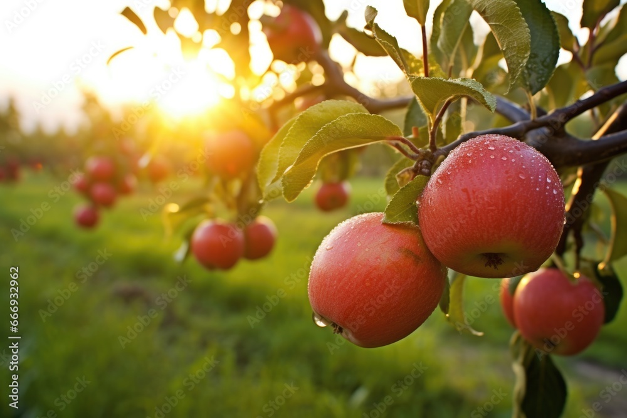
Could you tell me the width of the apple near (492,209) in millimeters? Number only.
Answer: 77
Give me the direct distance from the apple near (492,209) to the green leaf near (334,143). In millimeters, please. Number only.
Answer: 96
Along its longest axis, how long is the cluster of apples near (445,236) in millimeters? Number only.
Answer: 153
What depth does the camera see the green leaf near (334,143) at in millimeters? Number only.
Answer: 361
